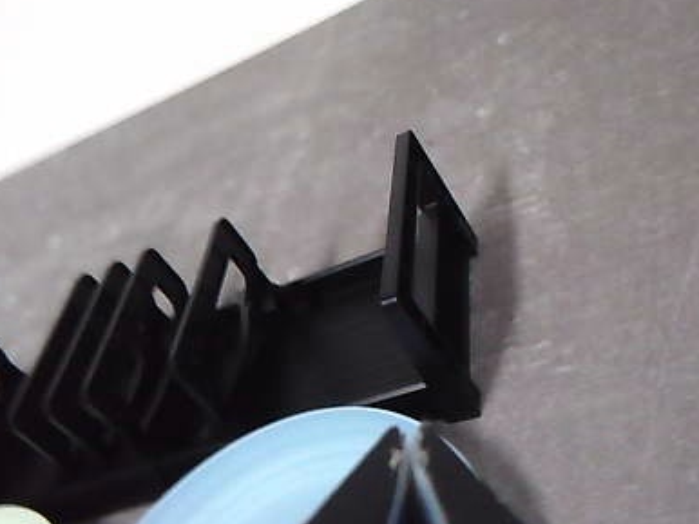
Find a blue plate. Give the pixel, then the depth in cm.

x=261, y=501, 38.1 centimeters

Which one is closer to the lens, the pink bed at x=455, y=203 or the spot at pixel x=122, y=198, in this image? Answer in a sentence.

I can't tell, because I don't see any pink bed.

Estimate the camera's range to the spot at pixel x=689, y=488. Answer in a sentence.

The estimated depth of the spot at pixel x=689, y=488 from the camera is 27.7 centimeters.

